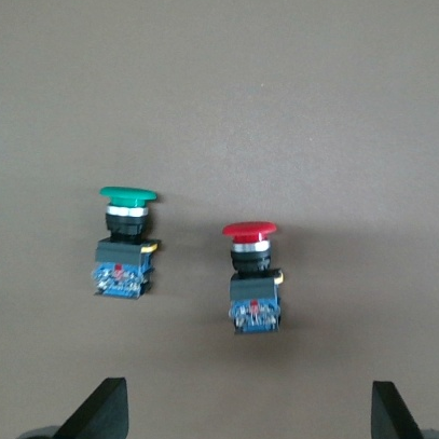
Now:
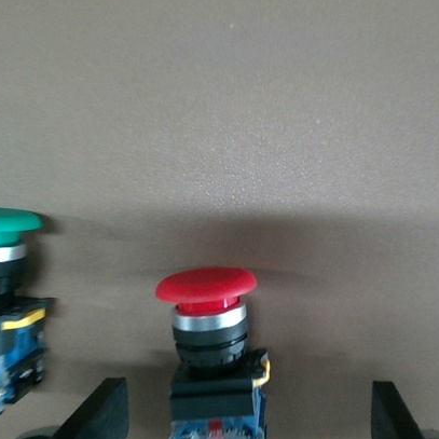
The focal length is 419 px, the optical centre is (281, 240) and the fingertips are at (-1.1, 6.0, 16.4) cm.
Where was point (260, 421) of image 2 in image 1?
[278, 301]
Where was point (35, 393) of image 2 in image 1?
[147, 294]
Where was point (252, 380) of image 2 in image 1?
[273, 279]
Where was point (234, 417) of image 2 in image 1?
[264, 299]
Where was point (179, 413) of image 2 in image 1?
[234, 296]
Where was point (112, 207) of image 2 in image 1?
[193, 188]
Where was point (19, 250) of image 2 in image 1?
[146, 210]
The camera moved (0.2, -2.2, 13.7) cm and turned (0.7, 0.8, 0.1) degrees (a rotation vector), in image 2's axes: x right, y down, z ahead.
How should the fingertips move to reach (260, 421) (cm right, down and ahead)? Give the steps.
Same point in image 1: (278, 301)
Lens distortion: small
Corrected for the turn = (278, 301) rotated by (-0.7, -0.8, -0.1) degrees = (272, 306)
Shift in y = 306 - 421 = -115 px
Pixels from centre = 306 - 240 = 66 px
Depth = (focal length * move down - pixels from centre * move ahead) / shift = (419 * (-2.2) - 66 * 13.7) / (-115) = (-921.8 - 904.2) / (-115) = -1826 / (-115) = 15.9 cm
Right of the camera = (x - centre x) * depth / focal length = (260 - 281) * 15.9 / 419 = -0.8 cm
Down from the camera = (y - centre y) * depth / focal length = (421 - 240) * 15.9 / 419 = 6.9 cm
Offset = (right, down, depth) - fingertips = (-0.8, 6.9, 15.9) - (-1.1, 6.0, 16.4) = (0.3, 0.9, -0.5) cm
Would closing now pinch that exact spot? yes
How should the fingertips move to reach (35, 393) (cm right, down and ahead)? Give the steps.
Same point in image 1: (147, 294)
Lens distortion: small
Corrected for the turn = (147, 294) rotated by (-0.7, -0.8, -0.1) degrees = (140, 300)
Shift in x = 140 - 35 = 105 px
Pixels from centre = 140 - 281 = -141 px
Depth = (focal length * move right - pixels from centre * move ahead) / shift = (419 * 0.2 - (-141) * 13.7) / 105 = (83.8 - (-1931.7)) / 105 = 2015.5 / 105 = 19.2 cm
Right of the camera: about -11.5 cm
Down from the camera: about 7.1 cm
Offset = (right, down, depth) - fingertips = (-11.5, 7.1, 19.2) - (-1.1, 6.0, 16.4) = (-10.4, 1.1, 2.8) cm
Would closing now pinch that exact spot? no
